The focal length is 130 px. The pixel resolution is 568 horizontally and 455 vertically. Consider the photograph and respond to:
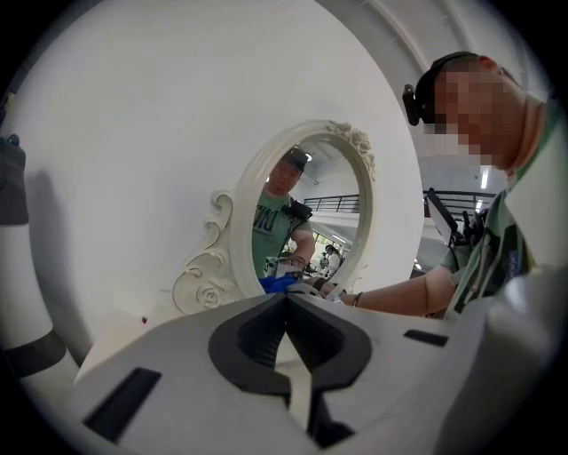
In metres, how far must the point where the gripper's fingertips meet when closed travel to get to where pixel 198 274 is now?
0.253

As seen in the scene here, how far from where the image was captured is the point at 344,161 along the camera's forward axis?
1.507 feet

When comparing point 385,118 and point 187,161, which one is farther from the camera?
point 385,118

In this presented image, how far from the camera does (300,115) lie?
32.5cm

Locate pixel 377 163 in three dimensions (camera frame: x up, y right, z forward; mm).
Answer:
(301, 434, 520)

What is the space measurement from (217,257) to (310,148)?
0.393 meters

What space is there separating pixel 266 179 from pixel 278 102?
0.238 meters

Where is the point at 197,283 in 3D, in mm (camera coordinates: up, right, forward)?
(-124, -194, 255)

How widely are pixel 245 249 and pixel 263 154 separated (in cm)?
21.9

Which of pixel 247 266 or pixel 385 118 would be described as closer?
pixel 247 266

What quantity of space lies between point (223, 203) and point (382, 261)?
0.800 meters

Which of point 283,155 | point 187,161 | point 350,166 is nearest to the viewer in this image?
point 187,161

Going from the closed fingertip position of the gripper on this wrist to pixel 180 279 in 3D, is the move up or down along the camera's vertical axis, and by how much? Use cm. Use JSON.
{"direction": "down", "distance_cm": 6.1}

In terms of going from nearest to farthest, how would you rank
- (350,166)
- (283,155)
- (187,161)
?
(187,161) < (283,155) < (350,166)

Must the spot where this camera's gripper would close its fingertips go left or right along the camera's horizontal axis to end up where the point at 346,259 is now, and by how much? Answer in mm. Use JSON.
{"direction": "right", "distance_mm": 251}

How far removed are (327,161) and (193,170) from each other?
16.17 inches

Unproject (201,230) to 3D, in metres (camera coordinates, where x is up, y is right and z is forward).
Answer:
(-0.007, -0.183, 0.266)

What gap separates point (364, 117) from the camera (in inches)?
18.21

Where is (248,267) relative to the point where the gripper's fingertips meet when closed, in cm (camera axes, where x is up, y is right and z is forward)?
(-3.8, -9.1, 18.8)

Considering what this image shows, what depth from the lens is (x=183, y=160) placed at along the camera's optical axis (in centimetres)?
23.1

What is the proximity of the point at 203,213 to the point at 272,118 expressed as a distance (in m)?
0.294

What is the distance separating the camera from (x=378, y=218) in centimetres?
54.9

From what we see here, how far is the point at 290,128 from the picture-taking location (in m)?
0.307

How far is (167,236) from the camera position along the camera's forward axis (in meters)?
0.239

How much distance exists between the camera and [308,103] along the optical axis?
0.331 m

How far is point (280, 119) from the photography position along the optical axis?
302 mm
